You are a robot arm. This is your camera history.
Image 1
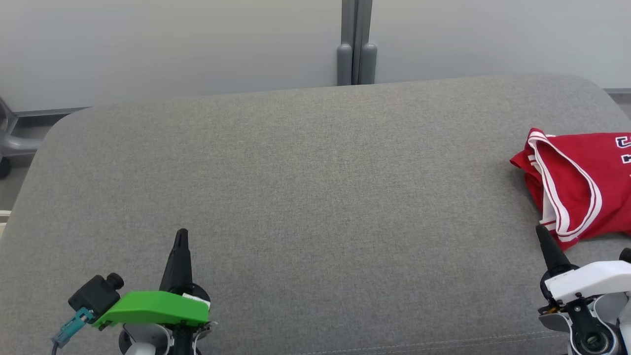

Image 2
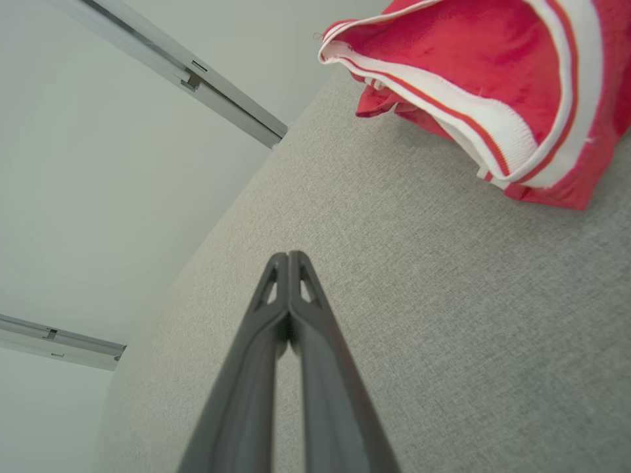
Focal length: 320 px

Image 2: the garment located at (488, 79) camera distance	17.7 cm
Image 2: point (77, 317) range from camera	103.3 cm
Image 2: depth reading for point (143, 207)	85.1 cm
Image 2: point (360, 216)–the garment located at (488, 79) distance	12.4 cm
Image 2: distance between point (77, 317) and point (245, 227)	101.1 cm
